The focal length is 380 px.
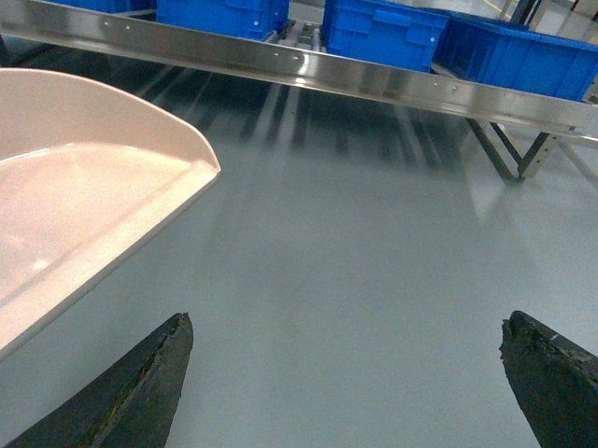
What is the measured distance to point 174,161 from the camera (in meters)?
0.300

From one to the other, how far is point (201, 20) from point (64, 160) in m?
1.030

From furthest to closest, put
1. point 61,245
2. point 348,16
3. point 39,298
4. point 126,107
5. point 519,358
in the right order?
point 348,16 > point 126,107 > point 61,245 > point 39,298 > point 519,358

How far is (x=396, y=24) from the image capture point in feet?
3.463

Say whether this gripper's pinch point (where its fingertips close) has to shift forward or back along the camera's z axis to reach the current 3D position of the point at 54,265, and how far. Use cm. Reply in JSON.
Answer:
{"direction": "forward", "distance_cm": 11.1}

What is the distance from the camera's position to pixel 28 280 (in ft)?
0.668

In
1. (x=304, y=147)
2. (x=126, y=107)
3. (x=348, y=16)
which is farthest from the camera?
(x=304, y=147)

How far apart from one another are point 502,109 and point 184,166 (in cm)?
112.5

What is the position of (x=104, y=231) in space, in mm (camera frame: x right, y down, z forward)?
(-127, 0, 237)

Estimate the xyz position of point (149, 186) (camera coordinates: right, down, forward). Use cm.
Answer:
(-11.7, -3.4, 28.2)

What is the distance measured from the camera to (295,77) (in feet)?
3.607

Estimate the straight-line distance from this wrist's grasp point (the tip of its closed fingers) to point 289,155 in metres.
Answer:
1.338

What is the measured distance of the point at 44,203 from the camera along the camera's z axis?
0.844 feet

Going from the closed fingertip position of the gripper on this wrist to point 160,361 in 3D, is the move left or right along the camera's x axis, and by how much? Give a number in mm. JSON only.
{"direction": "left", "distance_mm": 40}

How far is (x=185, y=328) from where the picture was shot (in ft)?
0.316

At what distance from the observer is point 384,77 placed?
1.085 metres

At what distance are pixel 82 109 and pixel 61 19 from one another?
1.047m

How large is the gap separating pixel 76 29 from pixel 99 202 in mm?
1095

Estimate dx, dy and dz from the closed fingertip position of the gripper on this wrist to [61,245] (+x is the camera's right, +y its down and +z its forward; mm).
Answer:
(-165, -13, 138)

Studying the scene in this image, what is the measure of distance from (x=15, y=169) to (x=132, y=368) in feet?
0.873

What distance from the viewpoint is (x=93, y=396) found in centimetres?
7.0

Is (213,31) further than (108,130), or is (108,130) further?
(213,31)

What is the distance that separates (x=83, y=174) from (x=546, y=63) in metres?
1.265

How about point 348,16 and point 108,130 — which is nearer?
point 108,130

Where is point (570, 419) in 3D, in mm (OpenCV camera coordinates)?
(53, 38, 74)

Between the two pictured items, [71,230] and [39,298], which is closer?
[39,298]

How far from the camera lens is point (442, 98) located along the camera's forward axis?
1.114m
